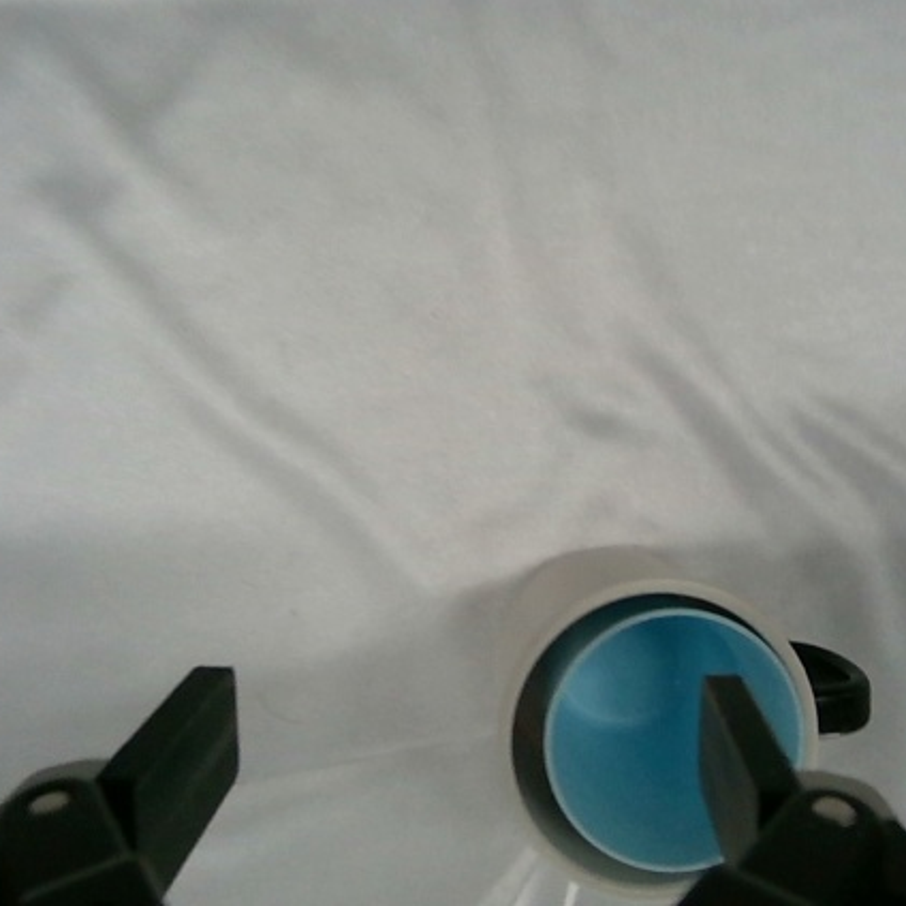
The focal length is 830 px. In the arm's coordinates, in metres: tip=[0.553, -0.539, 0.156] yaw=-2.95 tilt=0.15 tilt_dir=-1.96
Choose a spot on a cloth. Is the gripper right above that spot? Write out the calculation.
Cloth: at (366, 308)
Going straight down, the gripper lands at: (462, 580)
Error right in the picture ≈ -0.036 m
Error up in the picture ≈ 0.106 m
Picture right, in the arm's axes = (cos(yaw), sin(yaw)) = (cos(-2.95), sin(-2.95)) = (-0.982, -0.190)
Picture up, in the arm's axes = (-sin(yaw), cos(yaw)) = (0.190, -0.982)
Move = error right × picture right + error up × picture up = -0.036 × (-0.982, -0.190) + 0.106 × (0.190, -0.982) = (0.055, -0.097) m
Goal = tip + move = (0.553, -0.539) + (0.055, -0.097) = (0.608, -0.636) m
Length of the move = √(0.055² + (-0.097)²) = 0.112 m
Lined up (within 0.02 m)? 0.112 ≥ 0.02, so no
